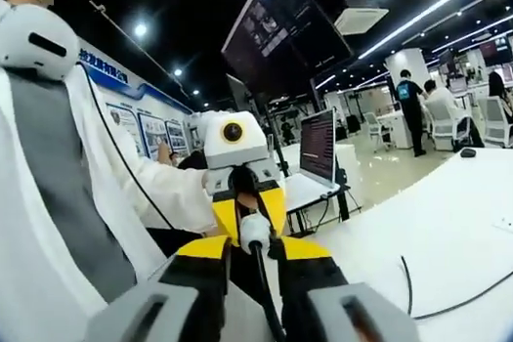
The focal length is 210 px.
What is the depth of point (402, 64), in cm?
461.7
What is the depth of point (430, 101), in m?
1.855
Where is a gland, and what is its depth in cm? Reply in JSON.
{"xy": [254, 232], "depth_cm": 11.6}
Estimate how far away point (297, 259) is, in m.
0.083
